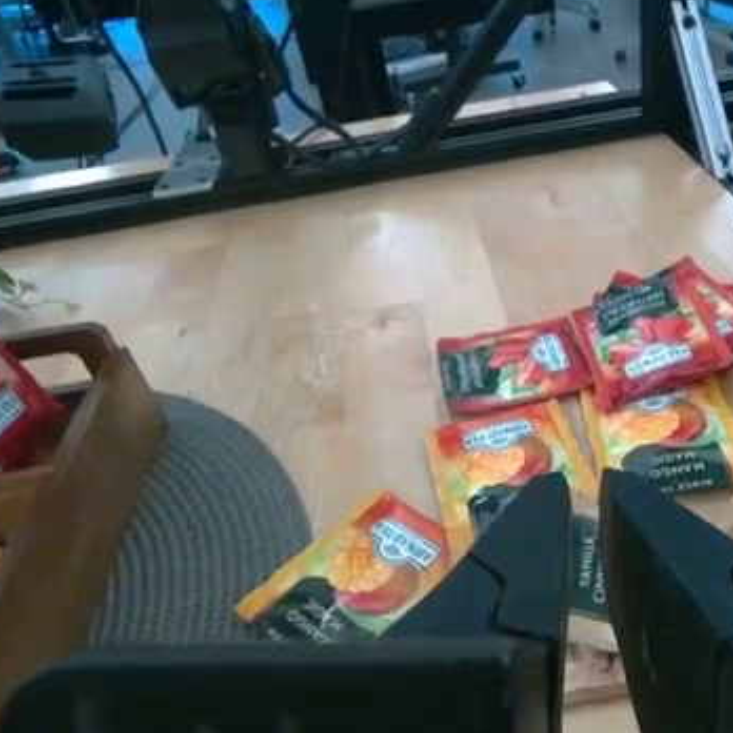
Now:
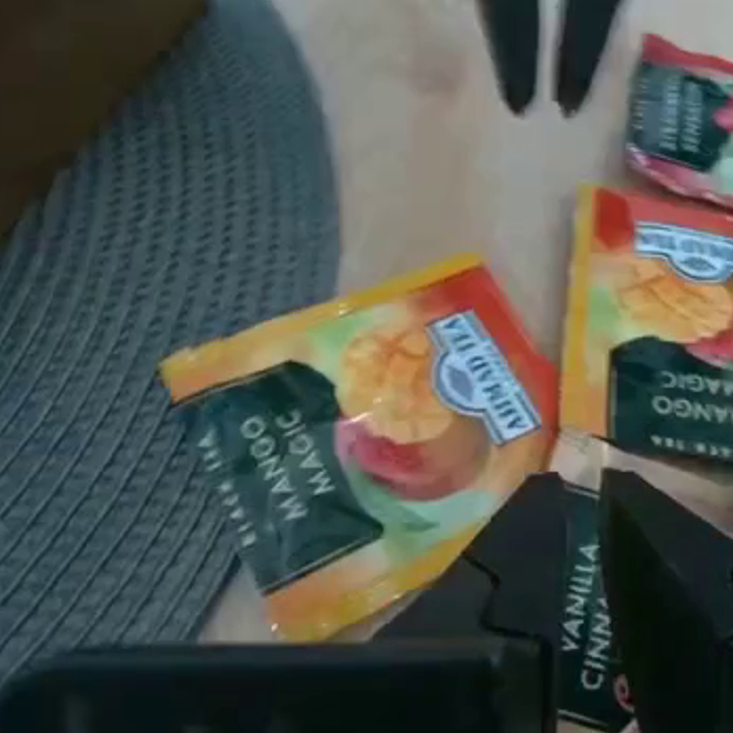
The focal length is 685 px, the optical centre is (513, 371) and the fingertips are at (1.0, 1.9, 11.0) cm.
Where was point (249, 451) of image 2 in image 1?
[295, 626]
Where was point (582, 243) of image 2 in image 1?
[435, 458]
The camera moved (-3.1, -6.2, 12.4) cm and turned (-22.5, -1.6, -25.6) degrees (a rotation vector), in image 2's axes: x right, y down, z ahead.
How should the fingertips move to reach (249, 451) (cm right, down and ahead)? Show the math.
Same point in image 1: (295, 626)
Lens distortion: small
Corrected for the turn = (295, 626) rotated by (22.5, 1.6, 25.6) degrees = (297, 246)
Shift in y = 246 - 451 = -205 px
Pixels from centre = 246 - 371 = -125 px
Depth = (focal length × move down - pixels from centre × move ahead) / shift = (685 × (-6.2) - (-125) × 12.4) / (-205) = (-4247 - (-1550)) / (-205) = -2697 / (-205) = 13.2 cm
Right of the camera = (x - centre x) × depth / focal length = (249 - 513) × 13.2 / 685 = -5.1 cm
Down from the camera = (y - centre y) × depth / focal length = (451 - 371) × 13.2 / 685 = 1.5 cm
Offset = (right, down, depth) - fingertips = (-5.1, 1.5, 13.2) - (1.0, 1.9, 11.0) = (-6.1, -0.4, 2.2) cm
If I closed now, would that point be between the fingertips? no
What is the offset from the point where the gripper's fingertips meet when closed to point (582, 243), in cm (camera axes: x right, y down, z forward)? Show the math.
Same point in image 1: (435, 458)
Lens distortion: small
Corrected for the turn = (435, 458) rotated by (22.5, 1.6, 25.6) degrees = (482, 153)
Shift in x = 482 - 582 = -100 px
Pixels from centre = 482 - 513 = -31 px
Depth = (focal length × move right - pixels from centre × move ahead) / shift = (685 × (-3.1) - (-31) × 12.4) / (-100) = (-2123.5 - (-384.4)) / (-100) = -1739.1 / (-100) = 17.4 cm
Right of the camera = (x - centre x) × depth / focal length = (582 - 513) × 17.4 / 685 = 1.8 cm
Down from the camera = (y - centre y) × depth / focal length = (243 - 371) × 17.4 / 685 = -3.3 cm
Offset = (right, down, depth) - fingertips = (1.8, -3.3, 17.4) - (1.0, 1.9, 11.0) = (0.8, -5.2, 6.4) cm
If I closed now, would that point be between the fingertips? no
